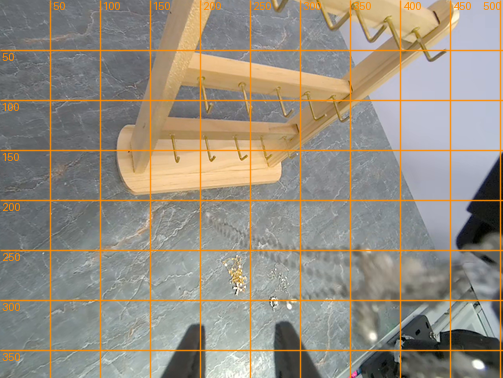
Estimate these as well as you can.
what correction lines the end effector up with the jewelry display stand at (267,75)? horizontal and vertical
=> right: 3.0 cm / up: 6.2 cm
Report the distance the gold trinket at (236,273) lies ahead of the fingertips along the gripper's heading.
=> about 21.4 cm
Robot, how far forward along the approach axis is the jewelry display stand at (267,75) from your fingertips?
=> about 19.9 cm
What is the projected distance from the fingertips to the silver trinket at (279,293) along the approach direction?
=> about 21.7 cm
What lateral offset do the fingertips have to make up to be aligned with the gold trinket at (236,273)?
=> right: 0.2 cm
